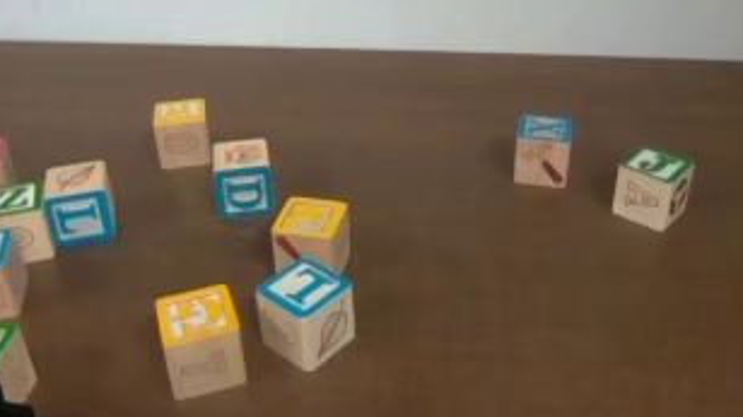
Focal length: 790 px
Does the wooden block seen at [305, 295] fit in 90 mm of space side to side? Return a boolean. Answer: true
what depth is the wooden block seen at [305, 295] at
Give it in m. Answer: 0.333
